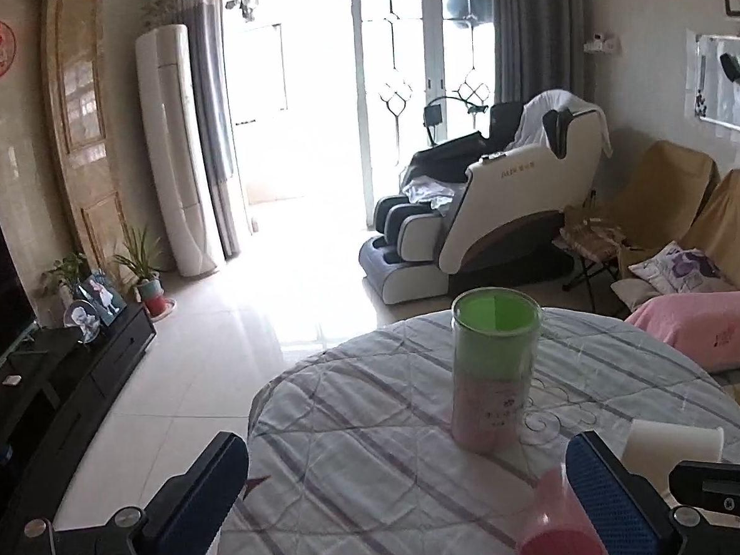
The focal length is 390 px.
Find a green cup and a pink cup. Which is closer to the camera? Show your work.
Green cup: pixel (501, 350), depth ≈ 26.3 cm
Pink cup: pixel (557, 542), depth ≈ 20.6 cm
Compare the depths: 20.6 < 26.3
Closer: pink cup
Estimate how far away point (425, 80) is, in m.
2.33
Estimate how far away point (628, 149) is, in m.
1.89
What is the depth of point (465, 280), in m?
1.89
